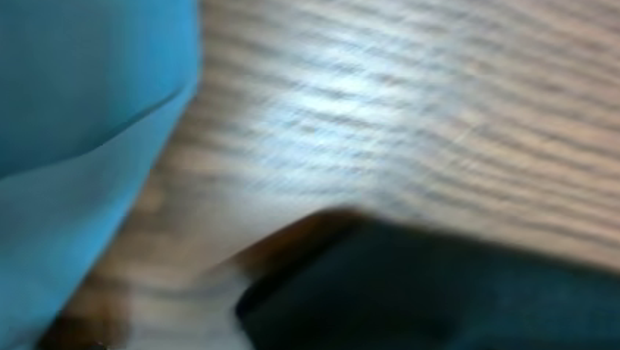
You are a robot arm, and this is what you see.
the surface at (274,19) distance to camera: 0.099m
depth reading for the surface at (601,125): 0.120m
the surface at (274,19) to the surface at (269,140) straight line: 0.025m
lens-to-surface at (125,71) distance: 0.088m
range to the surface at (150,216): 0.100m
